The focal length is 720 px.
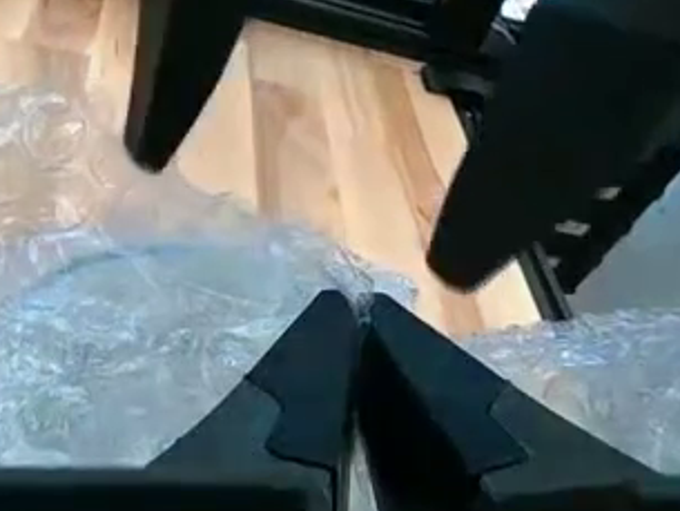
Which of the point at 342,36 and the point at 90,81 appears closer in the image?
the point at 90,81

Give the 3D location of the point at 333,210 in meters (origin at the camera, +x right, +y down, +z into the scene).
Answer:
(-0.004, -0.022, 0.355)

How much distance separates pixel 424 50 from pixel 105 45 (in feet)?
0.722

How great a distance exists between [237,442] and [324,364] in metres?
0.019

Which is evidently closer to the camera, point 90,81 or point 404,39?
point 90,81

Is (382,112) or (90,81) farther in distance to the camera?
(382,112)

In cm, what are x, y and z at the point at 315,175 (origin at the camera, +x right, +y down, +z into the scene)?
(-1.3, -4.2, 37.1)

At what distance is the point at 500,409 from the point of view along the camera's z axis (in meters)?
0.071

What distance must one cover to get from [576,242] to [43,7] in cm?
46.0

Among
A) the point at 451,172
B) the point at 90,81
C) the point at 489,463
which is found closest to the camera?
the point at 489,463

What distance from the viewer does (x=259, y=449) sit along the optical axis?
0.062 metres

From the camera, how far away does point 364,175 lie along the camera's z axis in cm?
38.7

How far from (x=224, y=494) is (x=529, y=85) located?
0.351 feet

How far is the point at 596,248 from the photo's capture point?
2.084 feet

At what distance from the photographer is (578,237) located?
62.7cm

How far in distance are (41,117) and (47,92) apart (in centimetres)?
2.7

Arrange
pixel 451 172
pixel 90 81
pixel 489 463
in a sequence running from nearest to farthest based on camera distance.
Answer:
pixel 489 463 < pixel 90 81 < pixel 451 172

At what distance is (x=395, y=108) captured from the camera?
447 millimetres

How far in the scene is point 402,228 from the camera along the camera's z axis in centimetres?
36.7

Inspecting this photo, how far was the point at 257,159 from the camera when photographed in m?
0.360

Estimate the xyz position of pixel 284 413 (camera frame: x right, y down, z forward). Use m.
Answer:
(-0.005, 0.015, 0.069)

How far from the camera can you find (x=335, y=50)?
1.543 ft

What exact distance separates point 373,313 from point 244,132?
287mm
